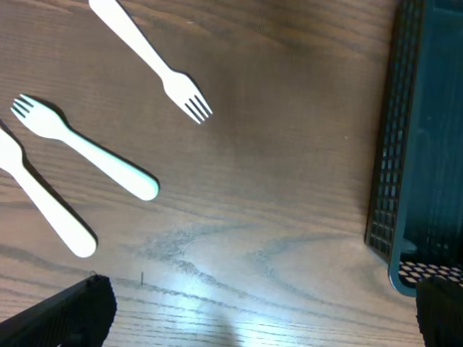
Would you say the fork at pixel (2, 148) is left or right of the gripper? left
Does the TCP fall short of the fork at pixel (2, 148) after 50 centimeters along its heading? no
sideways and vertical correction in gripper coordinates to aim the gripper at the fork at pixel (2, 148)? left 24.2 centimeters / down 3.4 centimeters
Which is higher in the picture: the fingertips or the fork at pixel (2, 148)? the fork at pixel (2, 148)
